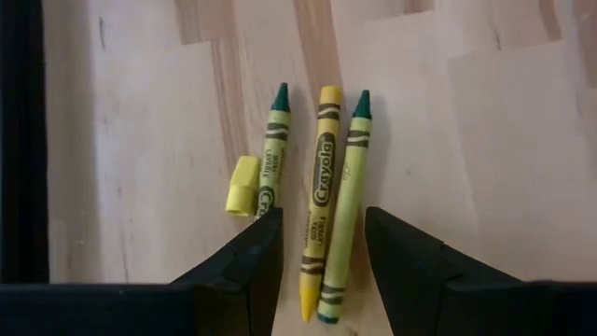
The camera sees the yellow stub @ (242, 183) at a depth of 0.121 m.
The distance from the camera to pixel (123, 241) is 0.130 m.
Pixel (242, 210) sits 0.119 m from the camera.
